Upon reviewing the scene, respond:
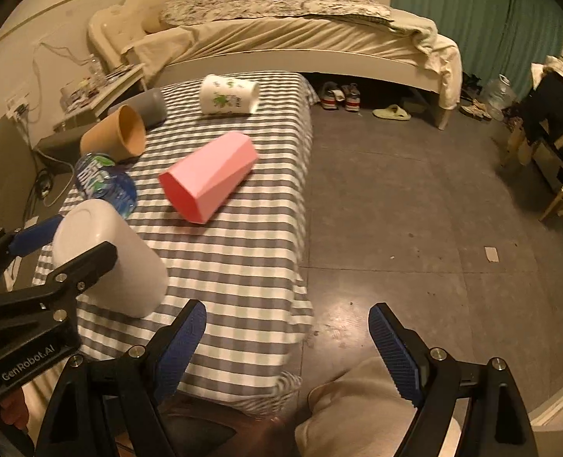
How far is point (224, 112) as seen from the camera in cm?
33.2

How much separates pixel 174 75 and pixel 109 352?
4.572 ft

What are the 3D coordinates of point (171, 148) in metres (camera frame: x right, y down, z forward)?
(-0.162, -0.120, 0.311)

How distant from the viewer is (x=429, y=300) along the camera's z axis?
63.7 cm

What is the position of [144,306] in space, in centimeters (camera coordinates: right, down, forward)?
(-11.8, 6.6, 17.3)

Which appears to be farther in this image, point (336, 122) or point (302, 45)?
point (336, 122)

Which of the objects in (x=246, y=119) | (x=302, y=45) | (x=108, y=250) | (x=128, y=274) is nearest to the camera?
(x=108, y=250)

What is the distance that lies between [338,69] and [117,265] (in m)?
1.26

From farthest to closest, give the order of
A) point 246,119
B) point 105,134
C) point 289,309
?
1. point 246,119
2. point 105,134
3. point 289,309

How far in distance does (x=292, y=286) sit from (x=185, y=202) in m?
0.12

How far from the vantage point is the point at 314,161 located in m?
1.00

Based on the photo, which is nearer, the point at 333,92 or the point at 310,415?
the point at 310,415

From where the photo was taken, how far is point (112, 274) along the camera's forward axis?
13.2 centimetres

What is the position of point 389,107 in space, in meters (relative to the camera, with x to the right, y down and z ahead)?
(0.635, -0.730, 1.192)

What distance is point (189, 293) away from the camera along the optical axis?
19.4 cm

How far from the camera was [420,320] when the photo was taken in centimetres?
60.6

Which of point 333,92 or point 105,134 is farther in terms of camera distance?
point 333,92

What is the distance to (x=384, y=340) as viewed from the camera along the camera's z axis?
86 mm

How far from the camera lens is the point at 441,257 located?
714 millimetres

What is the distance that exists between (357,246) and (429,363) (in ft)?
2.39

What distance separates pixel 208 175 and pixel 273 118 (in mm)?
184

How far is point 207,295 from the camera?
19.3 cm

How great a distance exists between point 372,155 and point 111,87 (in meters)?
1.28
